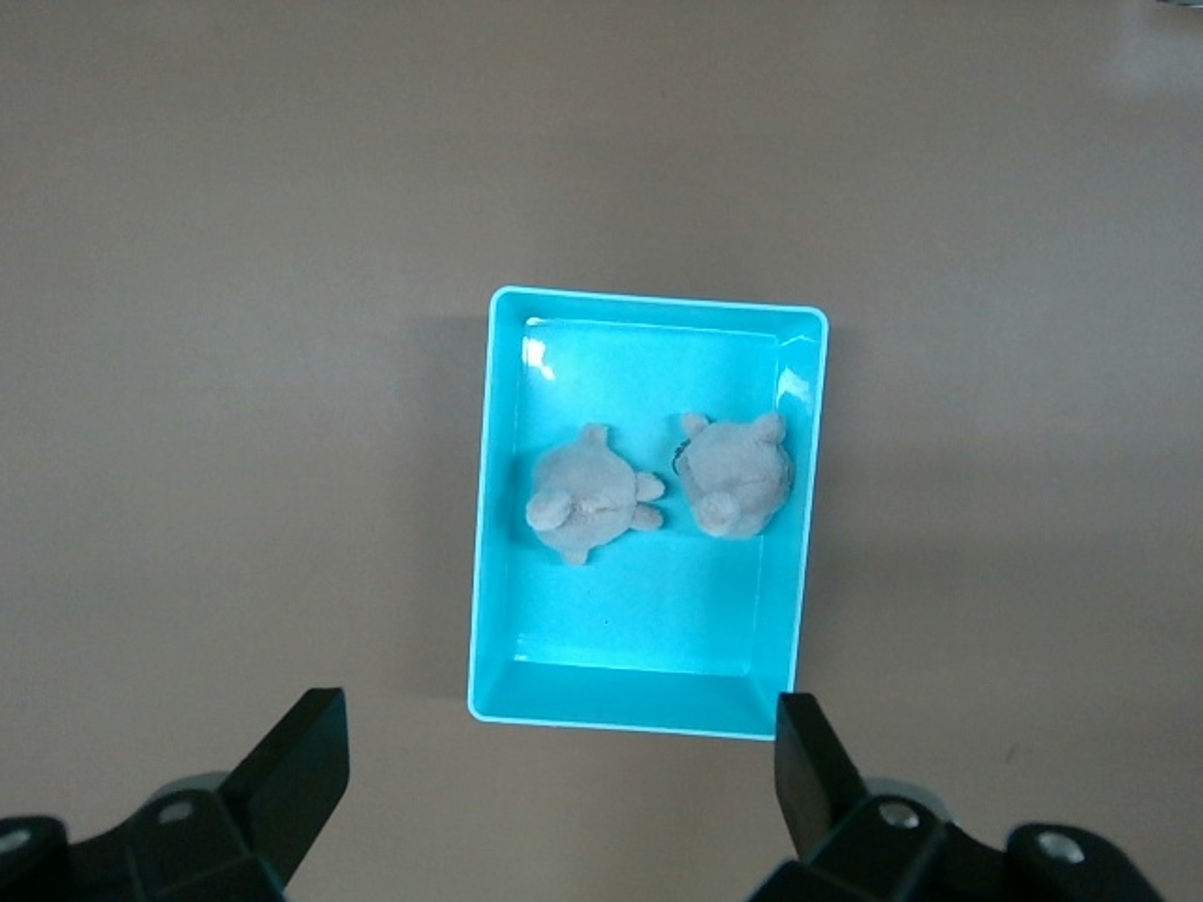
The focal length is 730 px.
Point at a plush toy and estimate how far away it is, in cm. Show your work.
Location: (583, 506)
Opposite edges: (549, 544), (629, 464)
Apparent span = sqrt((629 - 549)^2 + (544 - 464)^2) = 113 px
Real span: about 9.0 cm
Depth = focal length * real span / apparent span = 730 * 9.0 / 113 = 58.1 cm
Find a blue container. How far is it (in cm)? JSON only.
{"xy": [670, 634], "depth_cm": 64.3}
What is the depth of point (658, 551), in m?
0.638
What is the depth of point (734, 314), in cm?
54.6
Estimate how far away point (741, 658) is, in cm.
64.5
